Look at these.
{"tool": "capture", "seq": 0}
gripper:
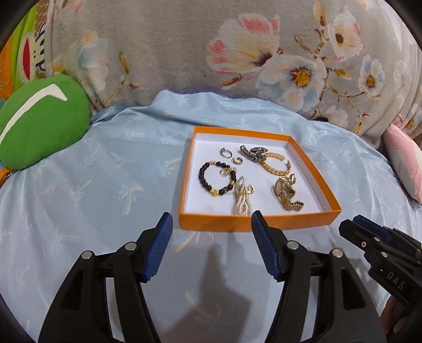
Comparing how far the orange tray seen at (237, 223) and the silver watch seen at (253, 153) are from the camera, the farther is the silver watch.
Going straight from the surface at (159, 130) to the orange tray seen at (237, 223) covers 264 mm.
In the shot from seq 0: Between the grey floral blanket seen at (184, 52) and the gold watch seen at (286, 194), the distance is 376 mm.
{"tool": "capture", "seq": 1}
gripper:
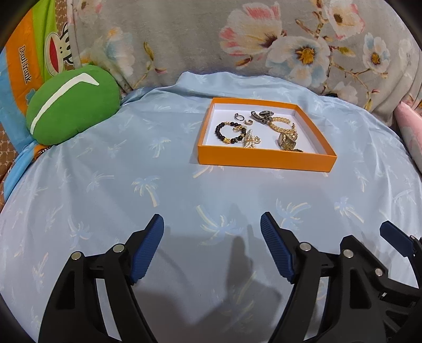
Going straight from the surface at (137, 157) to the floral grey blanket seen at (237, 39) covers 405 mm.
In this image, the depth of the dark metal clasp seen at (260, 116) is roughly 318 mm.
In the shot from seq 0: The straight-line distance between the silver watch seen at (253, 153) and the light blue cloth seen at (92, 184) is 271 mm.
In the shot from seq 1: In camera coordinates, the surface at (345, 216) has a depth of 146 mm.
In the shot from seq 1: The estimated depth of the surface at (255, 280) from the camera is 110 mm.
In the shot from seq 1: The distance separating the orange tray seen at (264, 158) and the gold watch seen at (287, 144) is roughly 72 mm.
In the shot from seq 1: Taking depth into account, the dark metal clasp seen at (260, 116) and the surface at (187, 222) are 265 mm apart.
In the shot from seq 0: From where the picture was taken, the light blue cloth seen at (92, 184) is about 196 mm away.
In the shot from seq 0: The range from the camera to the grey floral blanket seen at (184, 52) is 314 mm.
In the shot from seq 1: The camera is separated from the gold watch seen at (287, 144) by 241 mm.
